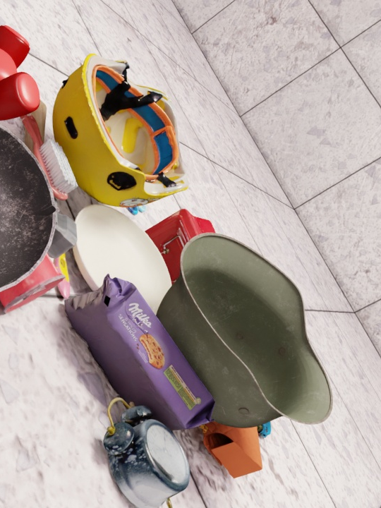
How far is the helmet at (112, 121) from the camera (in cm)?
92.8
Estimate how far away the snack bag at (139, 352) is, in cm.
75.7
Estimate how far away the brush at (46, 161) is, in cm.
83.7
